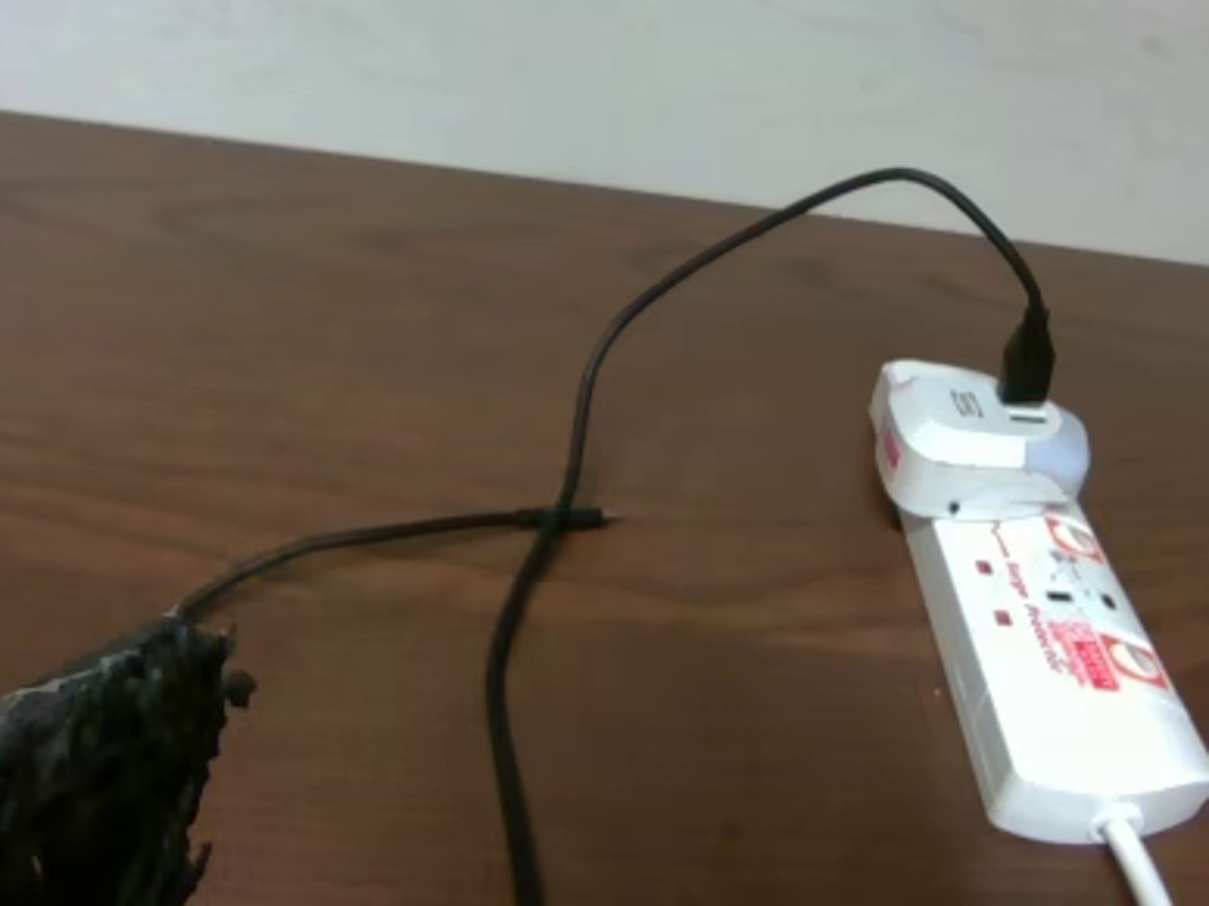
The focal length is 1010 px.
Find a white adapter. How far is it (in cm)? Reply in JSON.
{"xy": [1095, 770], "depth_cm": 26.1}
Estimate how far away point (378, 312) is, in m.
0.45
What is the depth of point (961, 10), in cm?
54.5
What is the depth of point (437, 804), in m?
0.26
